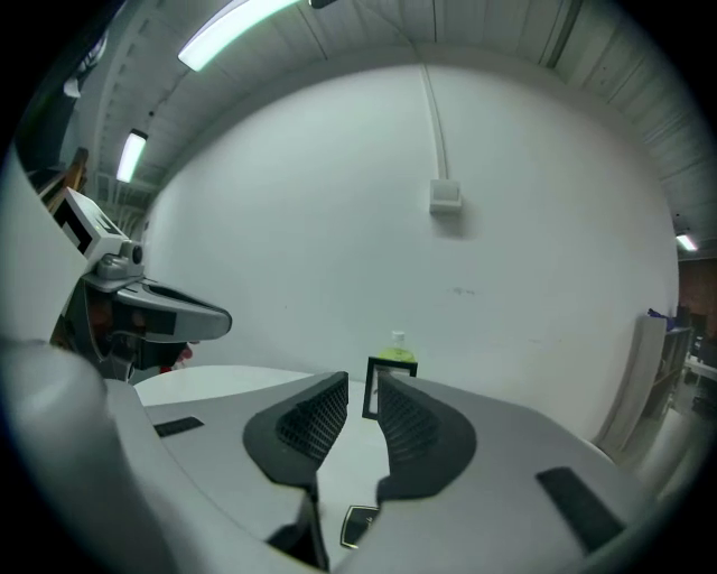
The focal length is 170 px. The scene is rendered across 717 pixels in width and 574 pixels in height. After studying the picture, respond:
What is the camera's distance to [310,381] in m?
0.091

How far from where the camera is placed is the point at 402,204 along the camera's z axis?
1.609ft

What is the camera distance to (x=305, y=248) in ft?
1.902

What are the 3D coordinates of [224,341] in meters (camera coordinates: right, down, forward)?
(-0.719, 0.270, 0.718)

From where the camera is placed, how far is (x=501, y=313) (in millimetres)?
415

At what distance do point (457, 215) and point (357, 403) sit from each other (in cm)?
60.9

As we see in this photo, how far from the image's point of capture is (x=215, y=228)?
0.742 meters

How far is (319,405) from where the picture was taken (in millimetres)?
73

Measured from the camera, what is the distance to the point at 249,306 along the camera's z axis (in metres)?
0.658

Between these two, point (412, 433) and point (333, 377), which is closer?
point (412, 433)

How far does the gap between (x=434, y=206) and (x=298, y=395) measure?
0.519 meters

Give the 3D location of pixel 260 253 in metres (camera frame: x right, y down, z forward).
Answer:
(-0.429, -0.147, 0.639)

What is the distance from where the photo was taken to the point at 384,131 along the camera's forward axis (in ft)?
1.630

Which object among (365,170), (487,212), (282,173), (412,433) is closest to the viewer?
(412,433)

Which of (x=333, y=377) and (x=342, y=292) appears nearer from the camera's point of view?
(x=333, y=377)

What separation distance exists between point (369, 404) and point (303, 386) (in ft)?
1.196

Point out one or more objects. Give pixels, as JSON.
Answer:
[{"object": "black square compact", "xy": [359, 524]}]

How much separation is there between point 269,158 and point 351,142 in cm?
42.6
